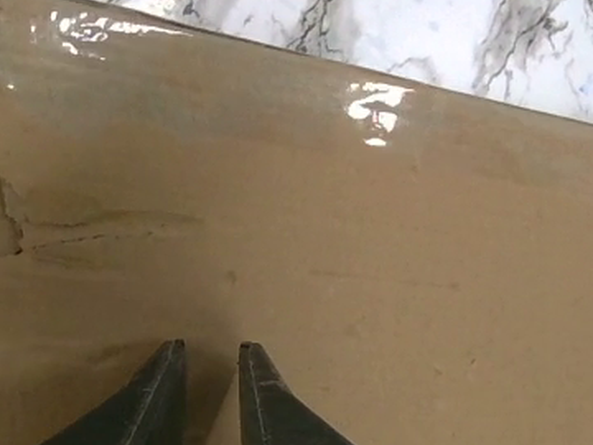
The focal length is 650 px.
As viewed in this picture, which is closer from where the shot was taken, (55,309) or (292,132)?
(55,309)

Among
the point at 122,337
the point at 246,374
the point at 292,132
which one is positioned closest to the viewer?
the point at 246,374

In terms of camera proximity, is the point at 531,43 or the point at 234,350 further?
the point at 531,43

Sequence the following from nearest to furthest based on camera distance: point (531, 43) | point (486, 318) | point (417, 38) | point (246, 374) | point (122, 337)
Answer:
1. point (246, 374)
2. point (122, 337)
3. point (486, 318)
4. point (417, 38)
5. point (531, 43)

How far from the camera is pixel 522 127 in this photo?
0.202 m

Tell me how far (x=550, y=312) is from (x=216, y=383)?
0.356ft

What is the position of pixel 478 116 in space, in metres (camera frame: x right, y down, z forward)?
(0.052, -0.030, 0.195)

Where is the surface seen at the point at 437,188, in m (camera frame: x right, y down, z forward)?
(0.039, -0.009, 0.187)

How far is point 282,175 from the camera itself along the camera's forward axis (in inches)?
6.54

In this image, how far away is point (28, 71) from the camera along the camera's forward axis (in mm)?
140

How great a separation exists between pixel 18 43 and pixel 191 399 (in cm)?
8.9

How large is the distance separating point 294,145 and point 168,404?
0.270ft

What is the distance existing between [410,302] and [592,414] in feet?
0.250

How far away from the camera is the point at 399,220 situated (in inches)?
7.11

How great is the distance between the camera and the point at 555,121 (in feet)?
0.684

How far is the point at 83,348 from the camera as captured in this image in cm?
13.9

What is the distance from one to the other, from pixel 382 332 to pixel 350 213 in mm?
33

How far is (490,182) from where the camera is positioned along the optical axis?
19.5 cm

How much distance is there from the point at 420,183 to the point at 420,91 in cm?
2.6

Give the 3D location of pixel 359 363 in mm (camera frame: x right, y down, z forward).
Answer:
(17, 38, 171)

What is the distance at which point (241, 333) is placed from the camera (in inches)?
6.19

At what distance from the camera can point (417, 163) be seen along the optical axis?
0.606 ft

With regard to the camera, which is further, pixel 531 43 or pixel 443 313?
pixel 531 43
